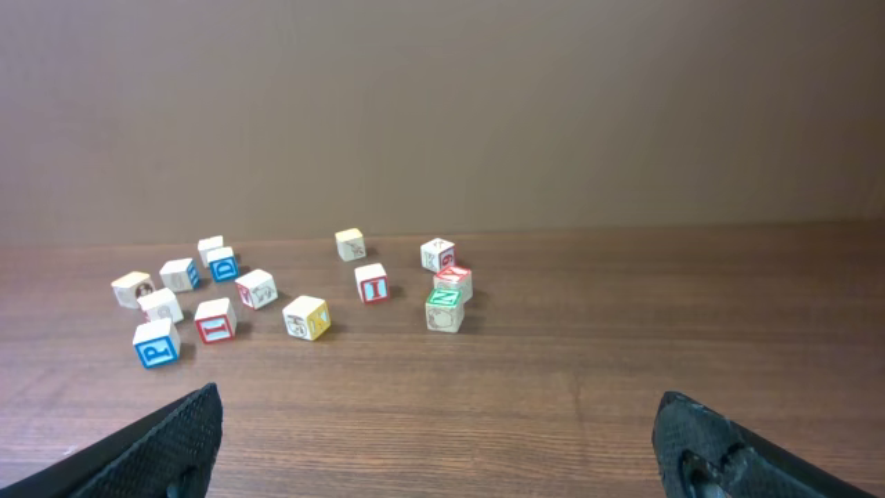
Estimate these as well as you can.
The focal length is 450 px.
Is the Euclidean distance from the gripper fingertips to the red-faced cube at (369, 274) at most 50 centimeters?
Yes
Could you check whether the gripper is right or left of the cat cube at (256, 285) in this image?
Right
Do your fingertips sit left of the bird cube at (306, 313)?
No
